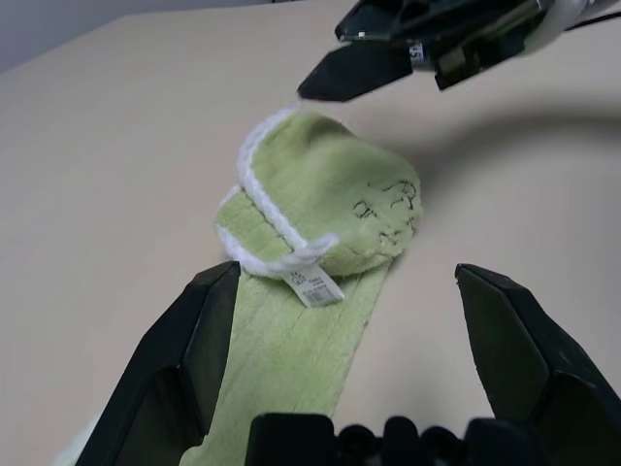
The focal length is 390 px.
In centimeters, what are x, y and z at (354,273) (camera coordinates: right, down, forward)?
(2.6, 2.1, 23.4)

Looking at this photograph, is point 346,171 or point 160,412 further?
point 346,171

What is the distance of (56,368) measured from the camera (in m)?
0.242

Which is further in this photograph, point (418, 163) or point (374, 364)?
point (418, 163)

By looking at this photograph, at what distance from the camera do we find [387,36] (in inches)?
7.38

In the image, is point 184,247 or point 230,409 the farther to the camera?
point 184,247

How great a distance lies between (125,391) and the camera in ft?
0.216

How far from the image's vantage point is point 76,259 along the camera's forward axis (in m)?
0.316

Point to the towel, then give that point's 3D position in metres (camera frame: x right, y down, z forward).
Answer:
[320, 218], at (0.005, -0.012, 0.231)

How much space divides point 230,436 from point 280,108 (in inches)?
13.86

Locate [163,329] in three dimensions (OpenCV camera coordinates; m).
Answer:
(-0.032, 0.019, 0.081)

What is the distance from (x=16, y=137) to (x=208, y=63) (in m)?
0.296

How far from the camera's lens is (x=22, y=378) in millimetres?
242

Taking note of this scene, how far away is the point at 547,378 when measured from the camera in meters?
0.076

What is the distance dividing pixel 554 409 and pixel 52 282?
341 millimetres

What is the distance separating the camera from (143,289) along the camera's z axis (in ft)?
0.902

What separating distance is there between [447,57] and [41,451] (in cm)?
31.3

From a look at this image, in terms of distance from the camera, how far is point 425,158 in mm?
322
